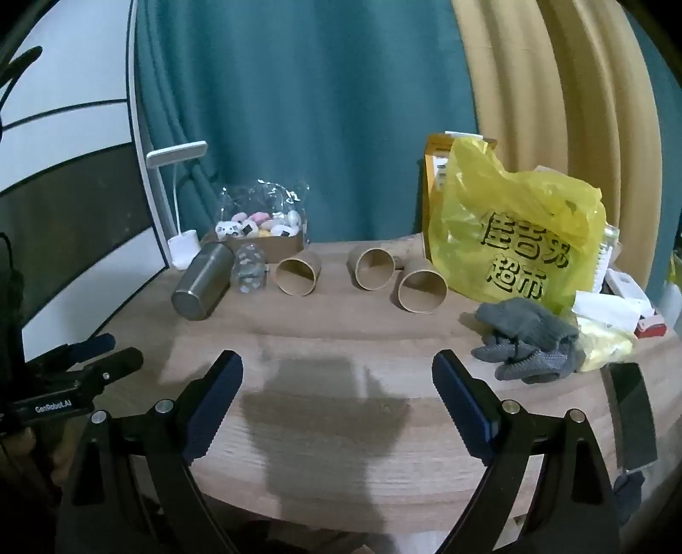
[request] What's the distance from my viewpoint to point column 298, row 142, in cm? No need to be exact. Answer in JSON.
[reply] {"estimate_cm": 56}
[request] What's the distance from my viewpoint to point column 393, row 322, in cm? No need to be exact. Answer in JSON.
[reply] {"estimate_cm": 37}
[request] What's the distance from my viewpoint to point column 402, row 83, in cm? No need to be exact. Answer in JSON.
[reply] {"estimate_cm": 43}
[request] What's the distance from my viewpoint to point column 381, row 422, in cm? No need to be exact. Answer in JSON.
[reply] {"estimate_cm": 24}
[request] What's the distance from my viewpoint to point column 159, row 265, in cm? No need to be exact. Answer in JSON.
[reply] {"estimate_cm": 60}
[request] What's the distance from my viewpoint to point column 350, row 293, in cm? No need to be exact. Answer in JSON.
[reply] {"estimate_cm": 45}
